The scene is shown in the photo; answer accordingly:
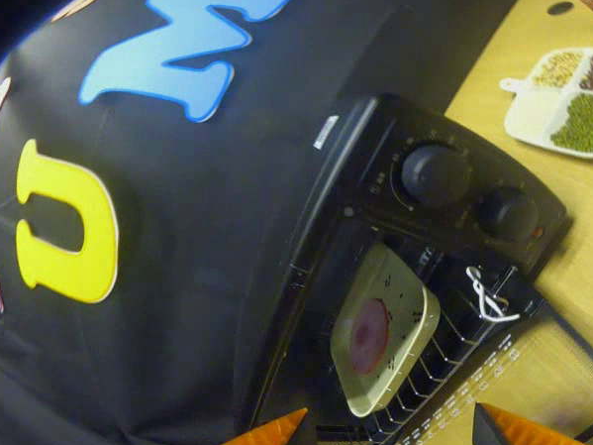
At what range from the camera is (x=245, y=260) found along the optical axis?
1.673 feet

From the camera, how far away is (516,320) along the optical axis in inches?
6.37

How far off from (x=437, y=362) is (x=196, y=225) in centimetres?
39.7

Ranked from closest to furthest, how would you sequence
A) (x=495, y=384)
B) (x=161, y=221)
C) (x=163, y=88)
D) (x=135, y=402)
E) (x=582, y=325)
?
(x=582, y=325) → (x=495, y=384) → (x=163, y=88) → (x=161, y=221) → (x=135, y=402)

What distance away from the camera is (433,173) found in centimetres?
14.4

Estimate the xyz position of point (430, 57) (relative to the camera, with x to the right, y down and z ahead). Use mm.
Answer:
(168, -290, 386)

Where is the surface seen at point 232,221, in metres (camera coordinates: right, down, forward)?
(-0.098, -0.004, 0.478)

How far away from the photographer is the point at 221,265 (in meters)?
0.51

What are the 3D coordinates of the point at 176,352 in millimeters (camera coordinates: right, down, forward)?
(-263, 275, 568)

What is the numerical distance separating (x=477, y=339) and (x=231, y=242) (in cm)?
39.4

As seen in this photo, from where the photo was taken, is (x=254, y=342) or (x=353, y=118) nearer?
(x=353, y=118)

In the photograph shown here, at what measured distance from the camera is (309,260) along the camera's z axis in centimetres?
17.6

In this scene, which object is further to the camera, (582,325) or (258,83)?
(258,83)

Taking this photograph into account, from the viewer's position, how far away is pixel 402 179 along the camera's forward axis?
0.16 metres

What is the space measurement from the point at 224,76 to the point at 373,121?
0.34 m

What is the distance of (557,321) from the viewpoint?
13.2 centimetres

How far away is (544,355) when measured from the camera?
0.14 meters

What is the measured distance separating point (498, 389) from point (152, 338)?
0.60 metres

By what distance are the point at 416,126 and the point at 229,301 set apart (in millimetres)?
532

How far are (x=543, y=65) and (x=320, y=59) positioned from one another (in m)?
0.28

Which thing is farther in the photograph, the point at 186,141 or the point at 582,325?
the point at 186,141

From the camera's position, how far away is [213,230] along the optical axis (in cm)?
48.2

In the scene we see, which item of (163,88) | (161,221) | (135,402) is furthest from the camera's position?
(135,402)
